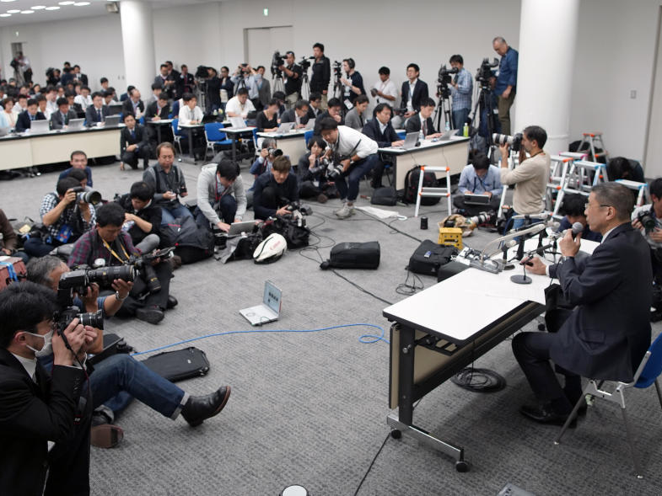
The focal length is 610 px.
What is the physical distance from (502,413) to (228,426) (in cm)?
141

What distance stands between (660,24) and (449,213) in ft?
13.7

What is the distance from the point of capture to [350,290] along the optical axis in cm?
487

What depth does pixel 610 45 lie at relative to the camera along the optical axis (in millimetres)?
8770

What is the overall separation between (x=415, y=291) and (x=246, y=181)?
4600 mm

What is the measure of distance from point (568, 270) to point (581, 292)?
222mm

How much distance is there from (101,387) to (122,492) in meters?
0.48

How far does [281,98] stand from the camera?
434 inches

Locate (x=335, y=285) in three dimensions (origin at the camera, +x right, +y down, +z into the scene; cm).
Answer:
(3, 30, 498)

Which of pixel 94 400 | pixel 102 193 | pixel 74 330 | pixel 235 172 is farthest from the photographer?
pixel 102 193

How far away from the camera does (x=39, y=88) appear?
15.5 meters

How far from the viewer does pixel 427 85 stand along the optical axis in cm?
1093

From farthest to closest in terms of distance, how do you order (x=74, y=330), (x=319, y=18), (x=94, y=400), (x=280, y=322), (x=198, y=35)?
(x=198, y=35), (x=319, y=18), (x=280, y=322), (x=94, y=400), (x=74, y=330)

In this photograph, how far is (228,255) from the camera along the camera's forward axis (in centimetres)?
553

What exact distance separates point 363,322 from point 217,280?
1465 millimetres

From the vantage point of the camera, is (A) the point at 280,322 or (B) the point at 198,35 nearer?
(A) the point at 280,322

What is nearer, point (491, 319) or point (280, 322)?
point (491, 319)

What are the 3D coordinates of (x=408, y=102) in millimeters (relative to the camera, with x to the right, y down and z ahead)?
(1301, -2455, 10376)

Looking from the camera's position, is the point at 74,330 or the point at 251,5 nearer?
the point at 74,330

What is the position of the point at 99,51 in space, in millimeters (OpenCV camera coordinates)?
(-7280, -6168, 18901)

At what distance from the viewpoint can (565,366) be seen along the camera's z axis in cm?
279

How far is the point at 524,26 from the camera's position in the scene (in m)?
7.64

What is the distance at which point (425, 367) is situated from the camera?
3.00 meters
